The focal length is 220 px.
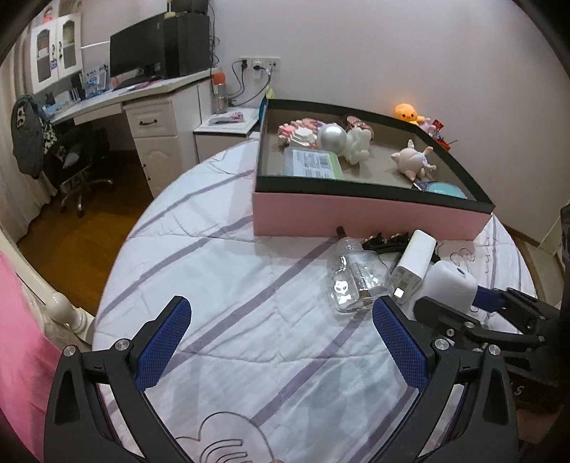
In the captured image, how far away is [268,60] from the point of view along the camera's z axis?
0.968 meters

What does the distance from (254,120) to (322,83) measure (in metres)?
0.462

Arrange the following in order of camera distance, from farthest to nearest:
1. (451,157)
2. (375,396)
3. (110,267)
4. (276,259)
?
(110,267)
(451,157)
(276,259)
(375,396)

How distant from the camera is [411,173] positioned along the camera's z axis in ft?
0.846

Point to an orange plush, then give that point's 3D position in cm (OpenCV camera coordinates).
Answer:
(407,112), at (68.8, -65.4, 89.9)

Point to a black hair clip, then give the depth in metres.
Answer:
(381, 240), 0.182 metres

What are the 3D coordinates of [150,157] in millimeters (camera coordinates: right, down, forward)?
(-682, -409, 965)

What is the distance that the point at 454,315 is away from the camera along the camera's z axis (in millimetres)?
96

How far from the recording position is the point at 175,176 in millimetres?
1060

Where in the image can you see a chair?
(78, 160)

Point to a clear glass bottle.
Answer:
[356,281]

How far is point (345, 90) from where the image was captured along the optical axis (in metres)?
1.031

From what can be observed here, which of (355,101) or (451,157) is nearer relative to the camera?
(451,157)

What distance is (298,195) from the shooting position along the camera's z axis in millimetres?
159

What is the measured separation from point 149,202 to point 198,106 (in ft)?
2.265

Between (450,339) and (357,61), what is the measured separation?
1.340m

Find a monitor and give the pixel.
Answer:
(135, 57)

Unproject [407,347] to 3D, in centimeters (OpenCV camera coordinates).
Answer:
(5.1, 4.5, 6.8)

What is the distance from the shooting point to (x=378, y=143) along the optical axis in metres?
0.341

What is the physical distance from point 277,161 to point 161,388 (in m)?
0.264

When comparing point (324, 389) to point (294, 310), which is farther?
point (294, 310)

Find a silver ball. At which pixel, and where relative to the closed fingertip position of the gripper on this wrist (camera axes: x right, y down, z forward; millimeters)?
(331, 137), offset (65, -158, 124)

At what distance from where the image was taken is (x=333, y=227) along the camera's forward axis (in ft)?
0.606
